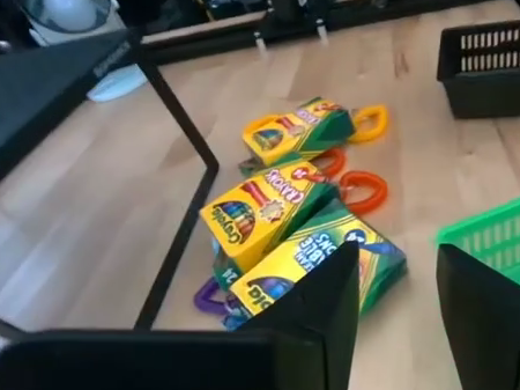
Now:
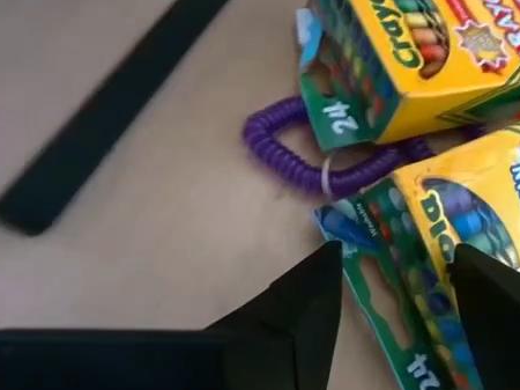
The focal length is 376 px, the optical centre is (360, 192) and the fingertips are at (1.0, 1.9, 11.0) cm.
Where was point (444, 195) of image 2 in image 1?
[262, 284]
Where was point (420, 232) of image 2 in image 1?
[245, 305]
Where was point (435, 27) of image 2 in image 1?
[248, 216]
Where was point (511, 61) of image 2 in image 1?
[286, 209]
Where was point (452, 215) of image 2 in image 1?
[268, 291]
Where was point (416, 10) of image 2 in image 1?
[240, 214]
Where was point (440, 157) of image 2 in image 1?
[253, 269]
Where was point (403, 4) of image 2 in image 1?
[234, 214]
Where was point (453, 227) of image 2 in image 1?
[269, 296]
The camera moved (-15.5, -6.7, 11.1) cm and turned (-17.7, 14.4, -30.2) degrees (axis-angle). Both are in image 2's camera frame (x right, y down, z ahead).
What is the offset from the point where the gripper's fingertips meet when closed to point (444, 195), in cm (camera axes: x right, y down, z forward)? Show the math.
In image 1: (262, 284)
Lens distortion: small
With the camera's turn undone = (262, 284) rotated by (17.7, -14.4, 30.2) degrees = (150, 80)
Shift in x = 150 - 444 = -294 px
Pixels from centre = 150 - 360 = -210 px
Depth = (focal length * move right - pixels from centre * move ahead) / shift = (376 * (-15.5) - (-210) * 11.1) / (-294) = (-5828 - (-2331)) / (-294) = -3497 / (-294) = 11.9 cm
Right of the camera = (x - centre x) * depth / focal length = (444 - 360) * 11.9 / 376 = 2.7 cm
Down from the camera = (y - centre y) * depth / focal length = (195 - 192) * 11.9 / 376 = 0.1 cm
Offset = (right, down, depth) - fingertips = (2.7, 0.1, 11.9) - (1.0, 1.9, 11.0) = (1.7, -1.8, 0.9) cm
Between the fingers? no
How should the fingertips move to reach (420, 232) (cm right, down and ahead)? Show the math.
In image 1: (245, 305)
Lens distortion: small
With the camera's turn undone = (245, 305) rotated by (17.7, -14.4, 30.2) degrees = (121, 90)
Shift in x = 121 - 420 = -299 px
Pixels from centre = 121 - 360 = -239 px
Depth = (focal length * move right - pixels from centre * move ahead) / shift = (376 * (-15.5) - (-239) * 11.1) / (-299) = (-5828 - (-2652.9)) / (-299) = -3175.1 / (-299) = 10.6 cm
Right of the camera = (x - centre x) * depth / focal length = (420 - 360) * 10.6 / 376 = 1.7 cm
Down from the camera = (y - centre y) * depth / focal length = (232 - 192) * 10.6 / 376 = 1.1 cm
Offset = (right, down, depth) - fingertips = (1.7, 1.1, 10.6) - (1.0, 1.9, 11.0) = (0.7, -0.8, -0.4) cm
Between the fingers? yes
